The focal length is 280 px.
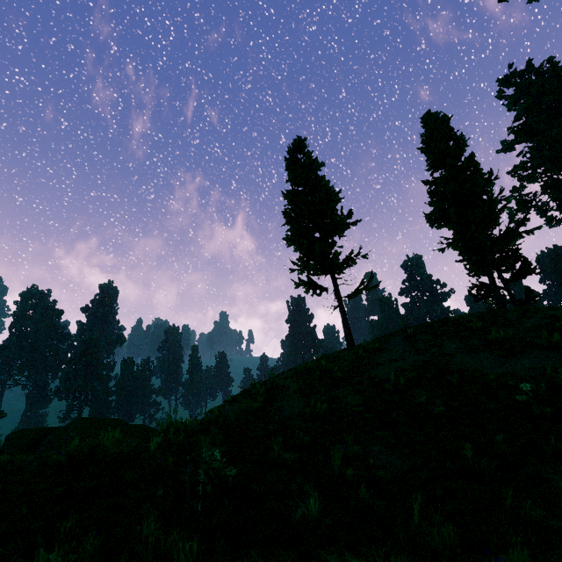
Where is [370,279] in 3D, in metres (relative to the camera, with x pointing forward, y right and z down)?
(16.64, 5.28, -0.08)

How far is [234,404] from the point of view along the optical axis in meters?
10.6

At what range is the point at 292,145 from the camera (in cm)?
2195

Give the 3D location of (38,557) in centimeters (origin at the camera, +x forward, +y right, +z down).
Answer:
(225, -194, 221)

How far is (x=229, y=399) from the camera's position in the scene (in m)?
11.5

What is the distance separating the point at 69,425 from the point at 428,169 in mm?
26771

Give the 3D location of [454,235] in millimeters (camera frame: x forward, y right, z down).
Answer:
(17156, 10589, -2761)

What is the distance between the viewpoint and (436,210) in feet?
64.6

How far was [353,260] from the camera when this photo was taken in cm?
1870

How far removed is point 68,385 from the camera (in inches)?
3115

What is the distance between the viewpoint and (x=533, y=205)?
158ft

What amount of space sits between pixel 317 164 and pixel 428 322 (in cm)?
1352

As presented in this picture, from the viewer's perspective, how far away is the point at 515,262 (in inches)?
930

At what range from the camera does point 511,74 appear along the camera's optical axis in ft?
178

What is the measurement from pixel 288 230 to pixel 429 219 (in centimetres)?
1009

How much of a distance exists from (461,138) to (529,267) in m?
11.2

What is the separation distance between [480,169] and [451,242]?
4893mm

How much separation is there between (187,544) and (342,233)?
18258 mm
